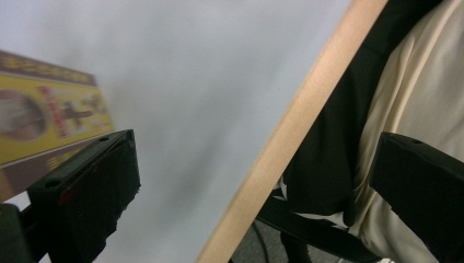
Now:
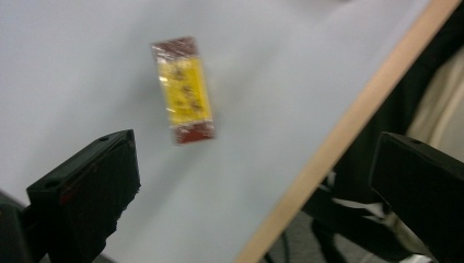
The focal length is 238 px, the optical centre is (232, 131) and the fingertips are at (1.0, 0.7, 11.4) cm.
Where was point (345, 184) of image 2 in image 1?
[298, 197]
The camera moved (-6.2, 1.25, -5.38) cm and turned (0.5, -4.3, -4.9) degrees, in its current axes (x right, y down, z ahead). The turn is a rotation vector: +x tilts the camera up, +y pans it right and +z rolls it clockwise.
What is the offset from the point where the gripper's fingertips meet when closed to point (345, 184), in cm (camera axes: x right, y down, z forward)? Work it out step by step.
Same point in image 1: (298, 197)
Lens distortion: small
Corrected for the turn = (298, 197) rotated by (-0.5, 4.3, 4.9) degrees = (312, 207)
Disparity in x = 312 - 345 = -33 px
Pixels from centre = 312 - 232 = 80 px
Depth = (focal length * move right - pixels from centre * move ahead) / disparity = (238 * (-6.2) - 80 * (-5.38)) / (-33) = (-1475.6 - (-430.4)) / (-33) = -1045.2 / (-33) = 31.7 cm
Right of the camera = (x - centre x) * depth / focal length = (345 - 232) * 31.7 / 238 = 15.1 cm
Down from the camera = (y - centre y) * depth / focal length = (184 - 131) * 31.7 / 238 = 7.1 cm
From the fingertips = (right, down, depth) - fingertips = (15.1, 7.1, 31.7) - (1.0, 0.7, 11.4) = (14.1, 6.4, 20.3) cm
Between the fingers? no
